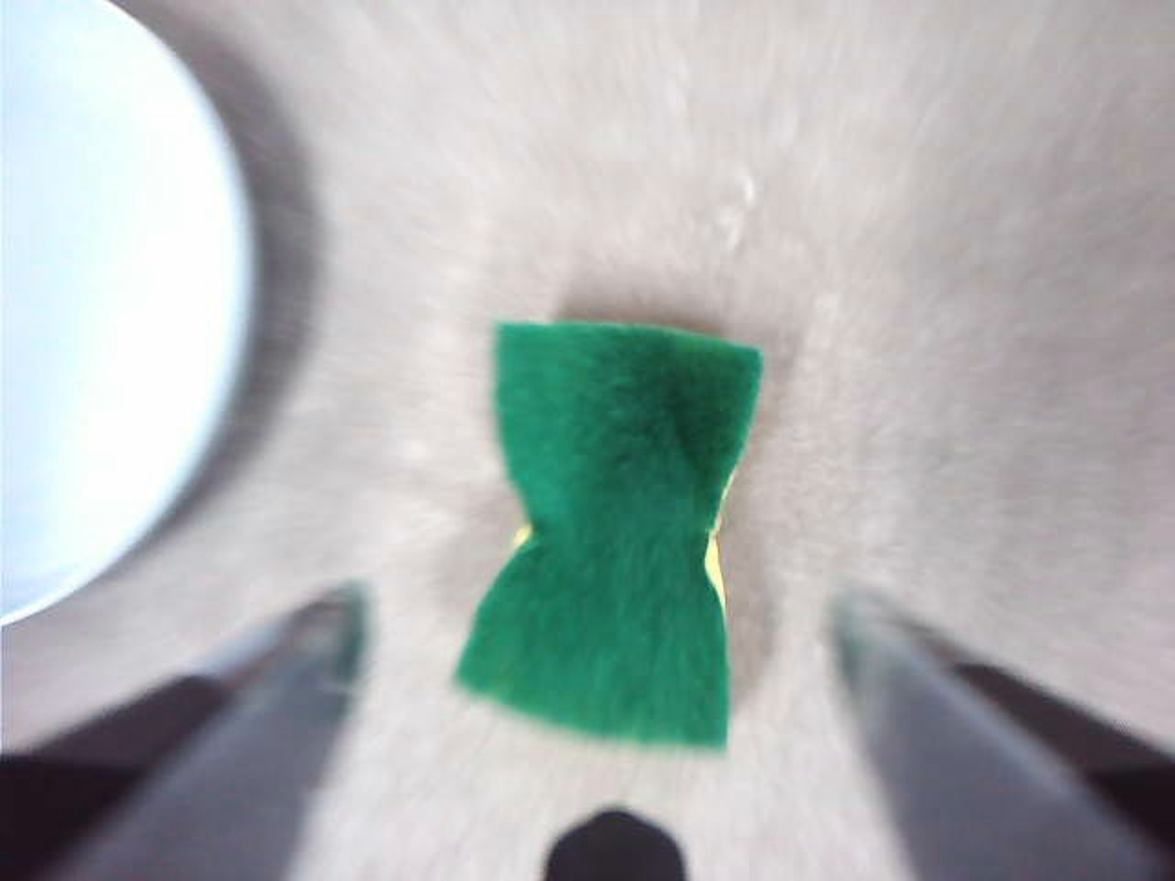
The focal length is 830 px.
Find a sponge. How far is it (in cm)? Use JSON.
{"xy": [615, 524], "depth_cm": 20.1}
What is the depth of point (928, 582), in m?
0.218
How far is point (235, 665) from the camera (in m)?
0.084
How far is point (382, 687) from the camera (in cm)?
23.8
